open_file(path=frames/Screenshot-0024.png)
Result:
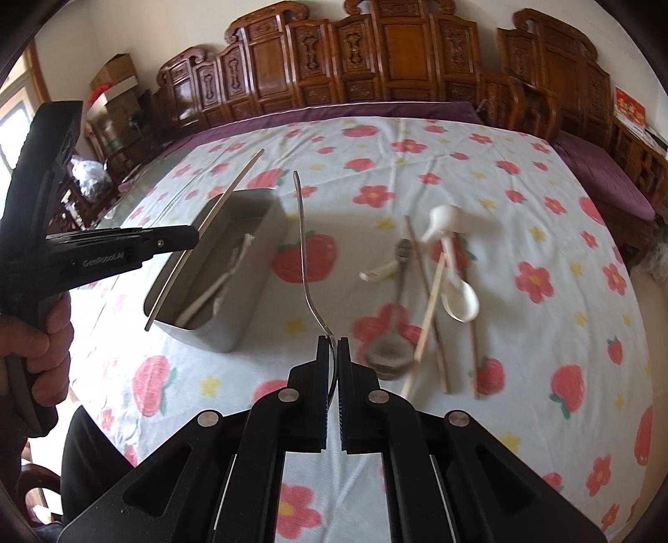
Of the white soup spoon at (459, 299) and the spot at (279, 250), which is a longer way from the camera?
The spot at (279, 250).
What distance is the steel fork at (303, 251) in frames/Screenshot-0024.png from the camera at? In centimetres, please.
30 cm.
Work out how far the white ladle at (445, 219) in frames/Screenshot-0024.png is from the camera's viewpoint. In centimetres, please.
27 cm.
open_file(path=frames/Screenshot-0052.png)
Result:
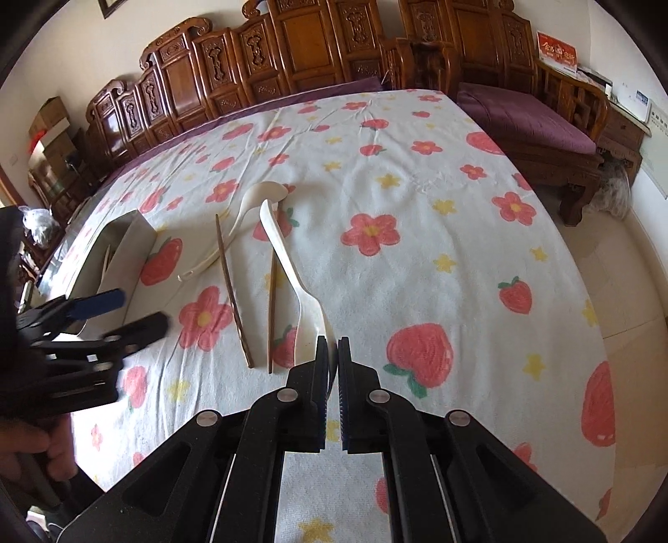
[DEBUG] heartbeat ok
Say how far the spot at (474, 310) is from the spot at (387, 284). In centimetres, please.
7 cm.
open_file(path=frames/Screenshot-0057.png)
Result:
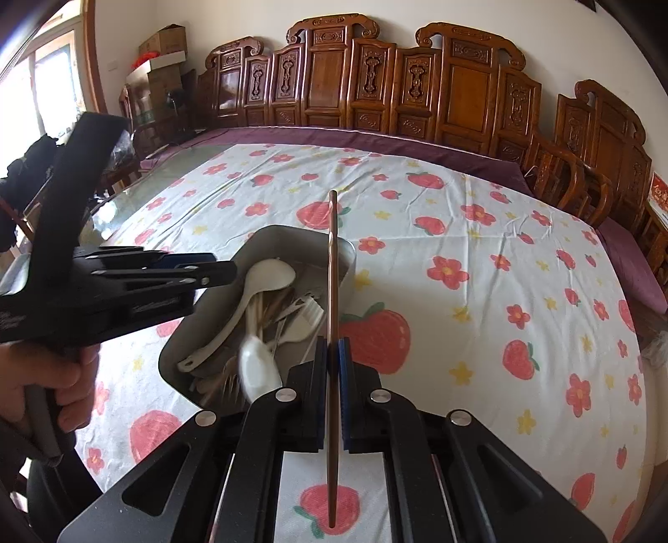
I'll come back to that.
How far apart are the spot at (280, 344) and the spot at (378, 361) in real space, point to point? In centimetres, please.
10 cm.
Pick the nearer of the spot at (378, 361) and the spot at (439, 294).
The spot at (378, 361).
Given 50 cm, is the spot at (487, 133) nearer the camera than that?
No.
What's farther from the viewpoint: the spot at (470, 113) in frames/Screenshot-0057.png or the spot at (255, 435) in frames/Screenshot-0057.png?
The spot at (470, 113) in frames/Screenshot-0057.png.
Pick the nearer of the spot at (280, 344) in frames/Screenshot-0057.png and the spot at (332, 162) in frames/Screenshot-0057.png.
The spot at (280, 344) in frames/Screenshot-0057.png.
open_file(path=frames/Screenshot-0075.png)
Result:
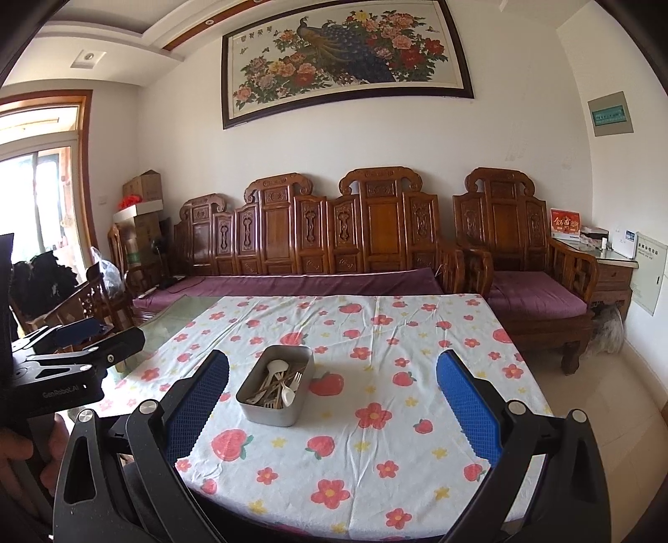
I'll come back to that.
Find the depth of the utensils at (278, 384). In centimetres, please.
53 cm.
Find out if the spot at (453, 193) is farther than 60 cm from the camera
Yes.
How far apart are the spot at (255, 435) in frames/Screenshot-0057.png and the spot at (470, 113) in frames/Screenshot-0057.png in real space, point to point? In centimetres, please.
127 cm.
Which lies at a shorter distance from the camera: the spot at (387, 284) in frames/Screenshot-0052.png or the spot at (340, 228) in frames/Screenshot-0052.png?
The spot at (387, 284) in frames/Screenshot-0052.png.
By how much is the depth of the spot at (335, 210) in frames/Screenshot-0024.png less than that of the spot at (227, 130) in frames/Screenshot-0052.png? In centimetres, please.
18 cm.
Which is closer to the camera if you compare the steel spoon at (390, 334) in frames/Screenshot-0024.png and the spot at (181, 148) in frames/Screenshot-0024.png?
The steel spoon at (390, 334) in frames/Screenshot-0024.png.
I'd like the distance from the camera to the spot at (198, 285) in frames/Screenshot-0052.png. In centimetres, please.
25 cm.
